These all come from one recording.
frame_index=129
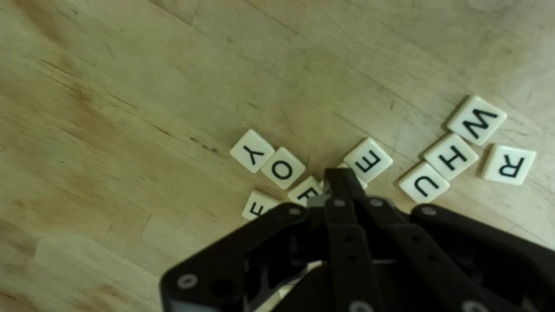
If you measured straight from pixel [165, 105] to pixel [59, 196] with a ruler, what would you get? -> approx 105 millimeters
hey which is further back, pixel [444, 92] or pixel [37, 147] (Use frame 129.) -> Pixel [37, 147] is the more distant one.
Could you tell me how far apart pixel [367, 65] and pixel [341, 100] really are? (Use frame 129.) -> roughly 20 millimeters
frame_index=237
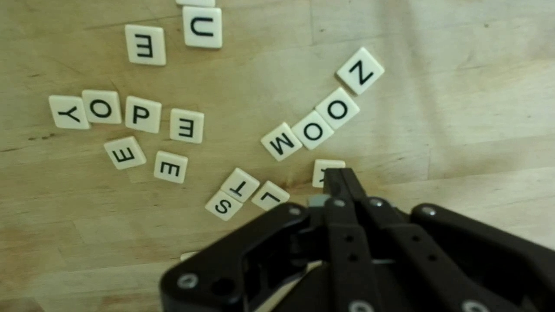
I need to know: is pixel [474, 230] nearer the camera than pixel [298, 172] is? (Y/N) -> Y
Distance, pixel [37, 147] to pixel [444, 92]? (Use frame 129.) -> Somewhere around 236 millimeters.
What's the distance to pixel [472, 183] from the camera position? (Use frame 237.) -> 207 millimeters, roughly.
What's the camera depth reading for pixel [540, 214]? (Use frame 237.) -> 219 millimeters, roughly.
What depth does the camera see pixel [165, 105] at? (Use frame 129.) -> 176 millimeters or so.
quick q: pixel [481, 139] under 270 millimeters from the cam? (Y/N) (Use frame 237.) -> Y
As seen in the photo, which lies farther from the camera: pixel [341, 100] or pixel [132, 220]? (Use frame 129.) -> Pixel [132, 220] is the more distant one.
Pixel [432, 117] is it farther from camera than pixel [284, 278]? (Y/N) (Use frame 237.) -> Y
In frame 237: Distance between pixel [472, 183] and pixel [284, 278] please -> Straight line: 155 millimeters.
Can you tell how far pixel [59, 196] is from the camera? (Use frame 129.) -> Looks like 211 millimeters.
